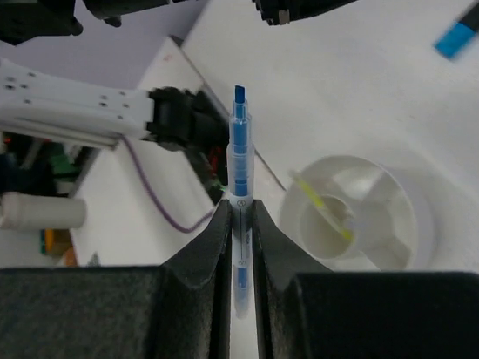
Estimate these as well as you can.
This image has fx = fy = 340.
> For a two-finger grasp, how wide is the white roll seen at [23, 211] (inches)? Number only.
3.2
> Find which of the blue pen seen at [241, 147] and the white roll seen at [23, 211] lies farther from the camera.
white roll
